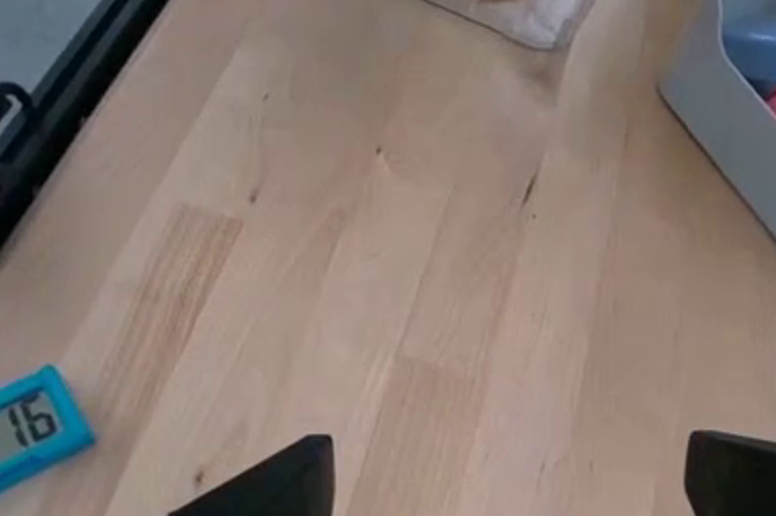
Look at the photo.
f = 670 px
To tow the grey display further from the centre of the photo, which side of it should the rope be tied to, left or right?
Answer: left
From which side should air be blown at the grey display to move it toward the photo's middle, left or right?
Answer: left
